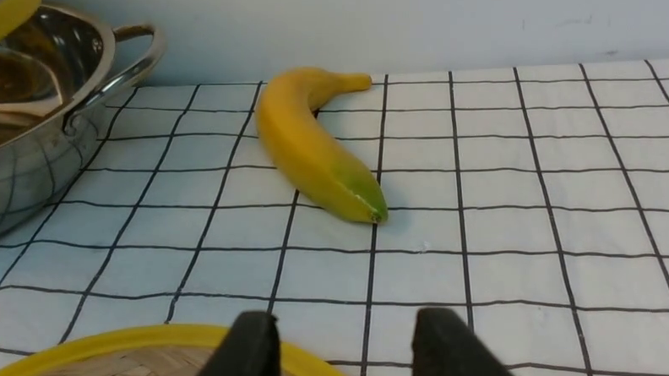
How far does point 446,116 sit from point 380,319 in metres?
0.203

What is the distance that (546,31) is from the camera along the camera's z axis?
56.8 centimetres

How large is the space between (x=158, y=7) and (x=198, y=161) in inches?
5.63

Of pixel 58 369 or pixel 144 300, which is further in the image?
pixel 144 300

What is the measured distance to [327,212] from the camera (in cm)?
44.0

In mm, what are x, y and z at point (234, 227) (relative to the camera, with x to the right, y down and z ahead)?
(-57, 23, 435)

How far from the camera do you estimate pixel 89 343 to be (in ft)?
1.133

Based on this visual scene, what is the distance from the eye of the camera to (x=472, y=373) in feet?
0.305

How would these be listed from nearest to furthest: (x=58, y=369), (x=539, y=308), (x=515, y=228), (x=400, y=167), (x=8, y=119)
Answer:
(x=58, y=369) → (x=539, y=308) → (x=515, y=228) → (x=400, y=167) → (x=8, y=119)

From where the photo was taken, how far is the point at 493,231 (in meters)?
0.418

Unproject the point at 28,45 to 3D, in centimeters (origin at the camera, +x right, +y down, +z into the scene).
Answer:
(-22.0, -10.3, 54.5)

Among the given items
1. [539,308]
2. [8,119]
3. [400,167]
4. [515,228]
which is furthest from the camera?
[8,119]

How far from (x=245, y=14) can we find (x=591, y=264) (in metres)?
0.312

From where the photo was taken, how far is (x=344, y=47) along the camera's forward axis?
1.899 feet

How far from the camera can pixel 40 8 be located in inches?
21.11

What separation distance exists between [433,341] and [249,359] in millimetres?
24

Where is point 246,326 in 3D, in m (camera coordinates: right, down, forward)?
(-0.013, 0.020, 0.109)

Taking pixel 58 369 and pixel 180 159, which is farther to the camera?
pixel 180 159

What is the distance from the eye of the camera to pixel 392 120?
1.728 feet

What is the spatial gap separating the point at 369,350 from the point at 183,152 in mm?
217

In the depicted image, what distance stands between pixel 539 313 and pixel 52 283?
0.815ft

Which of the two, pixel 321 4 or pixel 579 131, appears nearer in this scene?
pixel 579 131

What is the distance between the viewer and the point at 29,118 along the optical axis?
0.541 m
